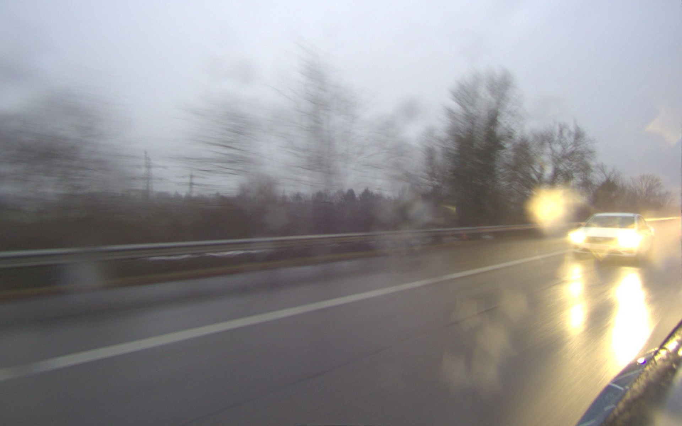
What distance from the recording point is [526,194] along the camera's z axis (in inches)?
1365

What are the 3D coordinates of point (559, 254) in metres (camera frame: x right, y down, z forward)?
(7.64, 1.50, 12.07)

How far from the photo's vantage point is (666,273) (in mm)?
8462

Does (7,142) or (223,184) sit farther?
(7,142)

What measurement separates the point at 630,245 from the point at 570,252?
5.05 ft

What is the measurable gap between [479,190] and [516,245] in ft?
29.2

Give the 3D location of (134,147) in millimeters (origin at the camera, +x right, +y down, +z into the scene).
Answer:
(-6352, -1851, 11112)

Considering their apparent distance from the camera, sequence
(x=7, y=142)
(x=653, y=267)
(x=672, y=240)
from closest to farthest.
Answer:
(x=653, y=267), (x=672, y=240), (x=7, y=142)

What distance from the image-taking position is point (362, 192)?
1640cm

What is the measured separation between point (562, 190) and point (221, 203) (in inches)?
1515

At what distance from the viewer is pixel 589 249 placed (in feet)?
37.5

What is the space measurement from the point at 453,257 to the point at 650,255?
6.54 metres

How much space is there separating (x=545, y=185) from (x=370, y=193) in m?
31.9

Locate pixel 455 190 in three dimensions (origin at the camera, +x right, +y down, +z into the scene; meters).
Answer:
(8.30, -1.25, 24.52)

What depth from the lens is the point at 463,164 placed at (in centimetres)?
2318

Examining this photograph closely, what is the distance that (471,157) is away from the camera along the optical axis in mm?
22157

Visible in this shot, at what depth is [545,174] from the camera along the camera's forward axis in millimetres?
40018

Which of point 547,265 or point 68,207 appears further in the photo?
point 68,207

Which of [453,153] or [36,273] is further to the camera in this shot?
[453,153]

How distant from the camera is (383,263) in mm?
9916

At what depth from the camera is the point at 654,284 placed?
7.30 m

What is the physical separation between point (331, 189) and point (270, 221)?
20.0 feet

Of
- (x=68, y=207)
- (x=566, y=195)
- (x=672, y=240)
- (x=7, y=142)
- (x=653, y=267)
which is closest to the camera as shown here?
(x=653, y=267)
